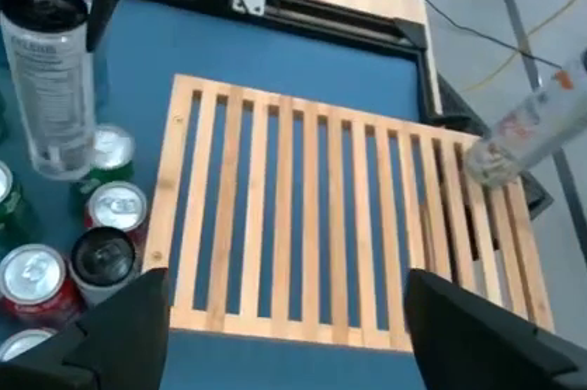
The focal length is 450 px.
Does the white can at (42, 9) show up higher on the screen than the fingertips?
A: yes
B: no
A
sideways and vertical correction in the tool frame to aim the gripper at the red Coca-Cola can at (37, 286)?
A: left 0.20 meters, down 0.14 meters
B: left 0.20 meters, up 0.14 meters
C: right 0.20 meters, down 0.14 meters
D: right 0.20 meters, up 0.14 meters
A
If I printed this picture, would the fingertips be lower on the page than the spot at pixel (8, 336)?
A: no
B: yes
A
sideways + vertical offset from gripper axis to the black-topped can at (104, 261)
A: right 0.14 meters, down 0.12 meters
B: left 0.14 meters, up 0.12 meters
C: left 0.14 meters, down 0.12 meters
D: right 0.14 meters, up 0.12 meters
C
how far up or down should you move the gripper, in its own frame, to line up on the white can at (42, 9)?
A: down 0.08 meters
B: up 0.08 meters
B
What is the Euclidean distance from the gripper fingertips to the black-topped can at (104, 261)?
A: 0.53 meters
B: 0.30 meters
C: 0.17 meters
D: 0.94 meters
B
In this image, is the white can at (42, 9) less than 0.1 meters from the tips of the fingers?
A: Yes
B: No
B
